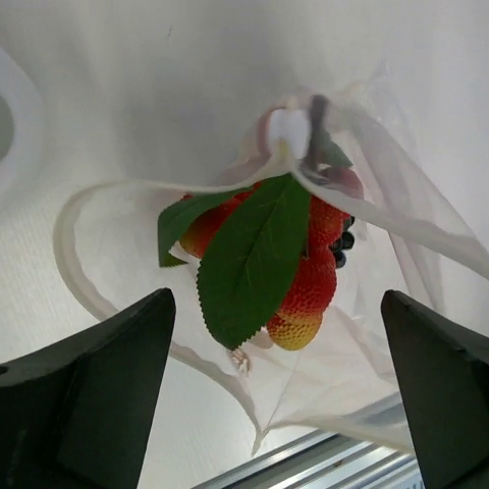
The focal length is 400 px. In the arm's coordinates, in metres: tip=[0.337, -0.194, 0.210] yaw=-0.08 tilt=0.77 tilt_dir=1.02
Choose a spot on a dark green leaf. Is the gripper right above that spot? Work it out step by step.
Dark green leaf: at (250, 262)
Spot straight below the gripper: (256, 279)
Error right in the picture ~ -0.002 m
Error up in the picture ~ 0.007 m
Picture right, in the arm's axes = (cos(yaw), sin(yaw)) = (cos(-0.08), sin(-0.08)) = (0.997, -0.080)
Picture up, in the arm's axes = (-sin(yaw), cos(yaw)) = (0.080, 0.997)
Move = error right * picture right + error up * picture up = -0.002 * (0.997, -0.080) + 0.007 * (0.080, 0.997) = (-0.001, 0.007) m
Target = tip + move = (0.337, -0.194) + (-0.001, 0.007) = (0.336, -0.187) m
Distance to move = sqrt((-0.001)**2 + 0.007**2) = 0.007 m
Lined up (within 0.02 m)? 0.007 < 0.02, so yes
